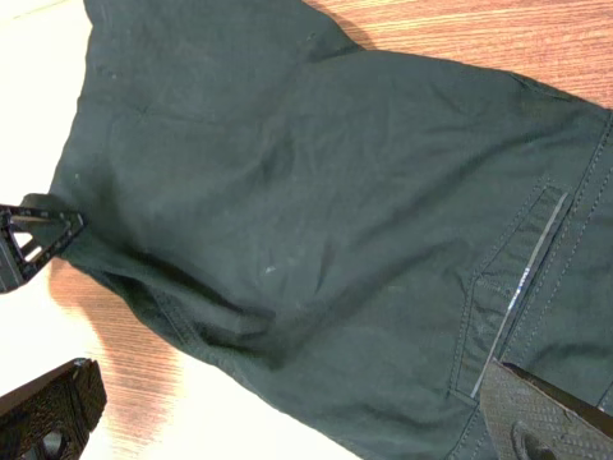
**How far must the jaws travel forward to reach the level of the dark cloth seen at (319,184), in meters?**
Approx. 0.213 m

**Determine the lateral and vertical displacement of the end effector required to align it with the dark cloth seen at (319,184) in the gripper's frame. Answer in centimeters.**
Right by 1.8 cm, down by 2.4 cm

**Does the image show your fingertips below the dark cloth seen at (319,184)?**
Yes

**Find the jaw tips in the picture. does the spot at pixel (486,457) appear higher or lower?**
Lower

